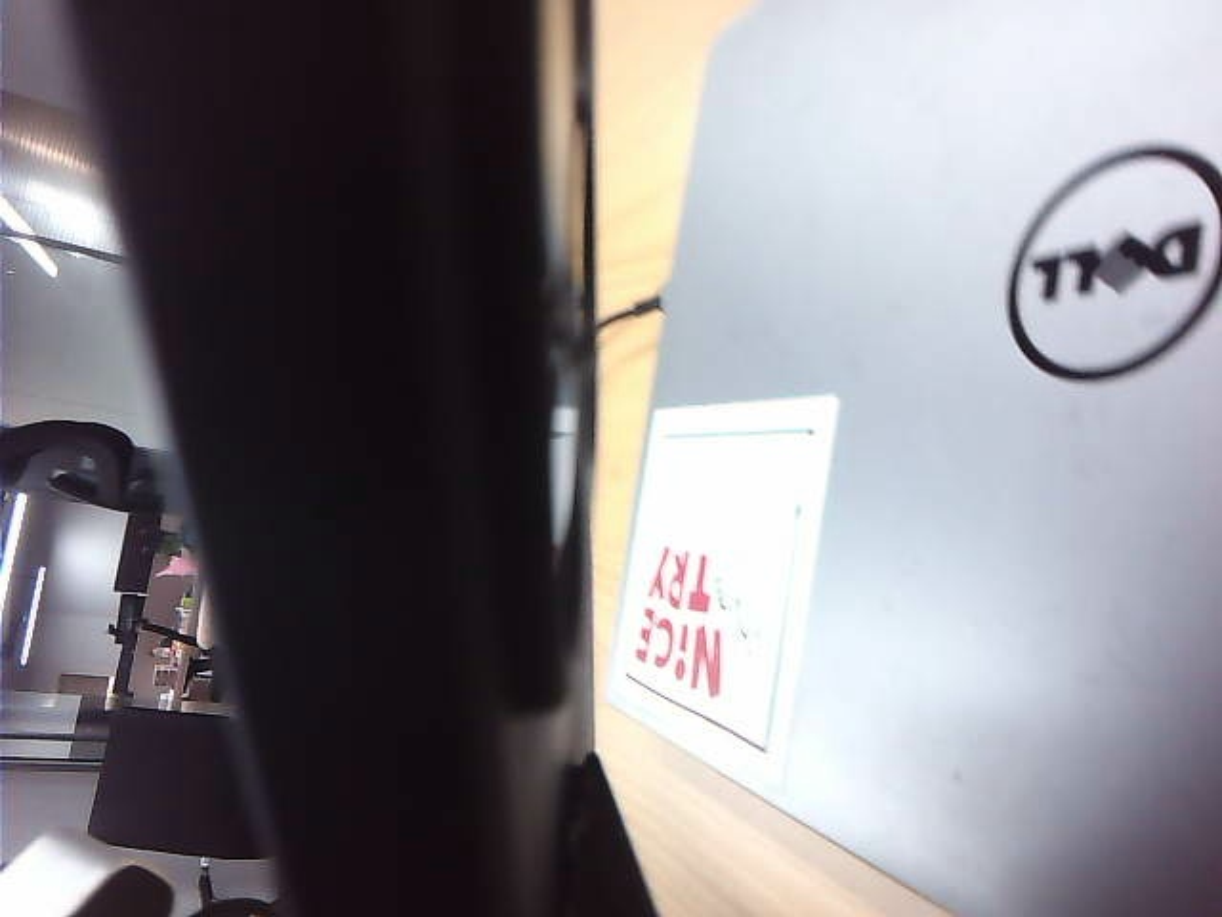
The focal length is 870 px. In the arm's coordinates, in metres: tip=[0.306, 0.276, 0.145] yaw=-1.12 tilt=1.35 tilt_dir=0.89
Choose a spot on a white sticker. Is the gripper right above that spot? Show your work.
White sticker: at (724, 583)
Going straight down, the gripper lands at: (1085, 854)
Offset right in the image ≈ -0.084 m
Offset up in the image ≈ 0.072 m
Image right, in the arm's axes = (cos(yaw), sin(yaw)) = (cos(-1.12), sin(-1.12)) = (0.436, -0.900)
Image up, in the arm's axes = (-sin(yaw), cos(yaw)) = (0.900, 0.436)
Move = offset right · image right + offset up · image up = -0.084 · (0.436, -0.900) + 0.072 · (0.900, 0.436) = (0.028, 0.107) m
New position = tip + move = (0.306, 0.276) + (0.028, 0.107) = (0.334, 0.383) m
Length of the move = √(0.028² + 0.107²) = 0.111 m
Lined up (within 0.02 m)? 0.111 ≥ 0.02, so no
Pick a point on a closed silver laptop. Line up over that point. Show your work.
Closed silver laptop: at (991, 572)
Going straight down, the gripper lands at: (1085, 854)
Offset right in the image ≈ -0.003 m
Offset up in the image ≈ 0.046 m
Image right, in the arm's axes = (cos(yaw), sin(yaw)) = (cos(-1.12), sin(-1.12)) = (0.436, -0.900)
Image up, in the arm's axes = (-sin(yaw), cos(yaw)) = (0.900, 0.436)
Move = offset right · image right + offset up · image up = -0.003 · (0.436, -0.900) + 0.046 · (0.900, 0.436) = (0.040, 0.023) m
New position = tip + move = (0.306, 0.276) + (0.040, 0.023) = (0.346, 0.299) m
Length of the move = √(0.040² + 0.023²) = 0.046 m
Lined up already (within 0.02 m)? 0.046 ≥ 0.02, so no
